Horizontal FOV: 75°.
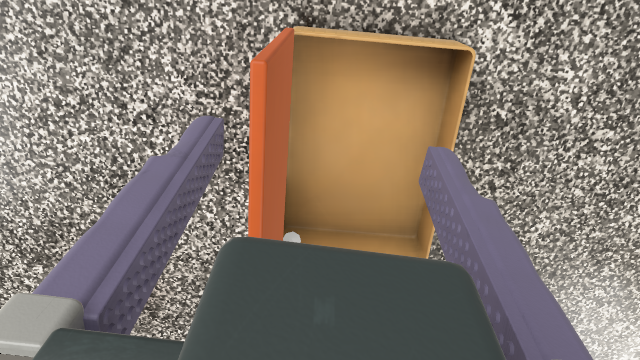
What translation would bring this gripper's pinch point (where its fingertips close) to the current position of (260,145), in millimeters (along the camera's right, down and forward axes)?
(-31, -5, 36)

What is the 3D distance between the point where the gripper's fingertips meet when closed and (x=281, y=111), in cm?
11.9

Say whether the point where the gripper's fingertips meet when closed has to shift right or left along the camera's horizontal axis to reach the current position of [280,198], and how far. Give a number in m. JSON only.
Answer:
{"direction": "left", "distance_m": 0.034}

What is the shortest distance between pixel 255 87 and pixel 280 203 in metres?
0.161

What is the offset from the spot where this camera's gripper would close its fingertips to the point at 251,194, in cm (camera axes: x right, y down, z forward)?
(-3.7, 1.9, 4.8)

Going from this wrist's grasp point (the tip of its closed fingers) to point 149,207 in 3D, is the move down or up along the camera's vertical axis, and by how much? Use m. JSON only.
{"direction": "down", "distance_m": 0.019}

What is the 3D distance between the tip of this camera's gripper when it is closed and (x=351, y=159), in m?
0.272

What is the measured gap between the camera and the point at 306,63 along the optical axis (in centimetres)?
39.7

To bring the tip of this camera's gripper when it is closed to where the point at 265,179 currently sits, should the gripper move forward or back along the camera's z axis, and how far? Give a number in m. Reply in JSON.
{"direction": "forward", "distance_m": 0.051}

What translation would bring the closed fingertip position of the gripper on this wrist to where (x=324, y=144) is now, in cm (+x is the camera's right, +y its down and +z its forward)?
(0.3, -2.5, 26.4)

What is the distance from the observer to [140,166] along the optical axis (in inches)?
17.77

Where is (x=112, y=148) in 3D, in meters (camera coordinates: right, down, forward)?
(-0.221, -0.034, 0.443)

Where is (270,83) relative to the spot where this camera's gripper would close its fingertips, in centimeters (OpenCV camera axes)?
(-2.6, -3.6, 3.8)

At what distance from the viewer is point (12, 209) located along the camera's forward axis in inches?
18.82

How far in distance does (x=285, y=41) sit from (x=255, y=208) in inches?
4.51

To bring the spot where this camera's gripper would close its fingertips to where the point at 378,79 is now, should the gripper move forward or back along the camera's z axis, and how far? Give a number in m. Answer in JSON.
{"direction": "forward", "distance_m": 0.234}

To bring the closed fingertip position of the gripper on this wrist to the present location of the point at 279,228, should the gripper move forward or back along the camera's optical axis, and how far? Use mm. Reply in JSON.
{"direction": "forward", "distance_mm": 186}

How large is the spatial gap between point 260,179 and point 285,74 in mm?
103

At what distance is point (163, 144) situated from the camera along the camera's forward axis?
1.443 ft

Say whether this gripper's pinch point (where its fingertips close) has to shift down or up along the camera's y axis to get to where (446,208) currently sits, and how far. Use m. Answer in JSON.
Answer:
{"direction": "down", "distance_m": 0.021}
